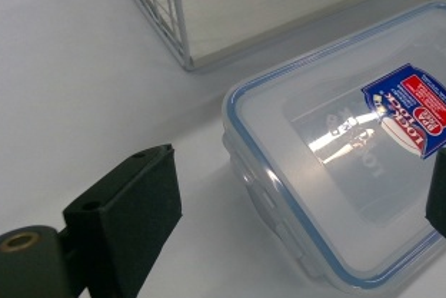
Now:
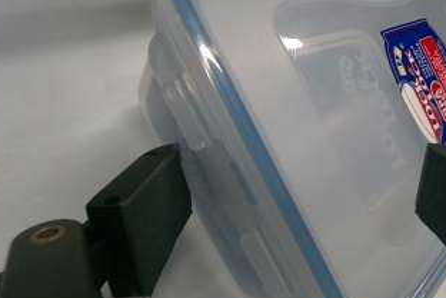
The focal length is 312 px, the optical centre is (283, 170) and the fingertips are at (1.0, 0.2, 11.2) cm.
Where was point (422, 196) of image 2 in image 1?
[433, 202]
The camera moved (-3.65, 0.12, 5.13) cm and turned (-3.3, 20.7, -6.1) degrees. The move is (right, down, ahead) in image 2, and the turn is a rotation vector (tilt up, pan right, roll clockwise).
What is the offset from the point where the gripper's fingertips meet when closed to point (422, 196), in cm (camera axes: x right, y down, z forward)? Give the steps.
Match in image 1: (433, 202)
Lens distortion: small
Without the rotation = (433, 202) rotated by (3.3, -20.7, 6.1) degrees = (307, 190)
Shift in x = 307 - 422 = -115 px
Pixels from centre = 307 - 283 = 24 px
Depth = (focal length * move right - pixels from centre * move ahead) / shift = (312 * (-3.65) - 24 * 5.13) / (-115) = (-1138.8 - 123.12) / (-115) = -1261.92 / (-115) = 11.0 cm
Right of the camera = (x - centre x) * depth / focal length = (422 - 283) * 11.0 / 312 = 4.9 cm
Down from the camera = (y - centre y) * depth / focal length = (196 - 170) * 11.0 / 312 = 0.9 cm
Offset = (right, down, depth) - fingertips = (4.9, 0.9, 11.0) - (1.0, 0.2, 11.2) = (3.9, 0.7, -0.2) cm
Between the fingers? maybe
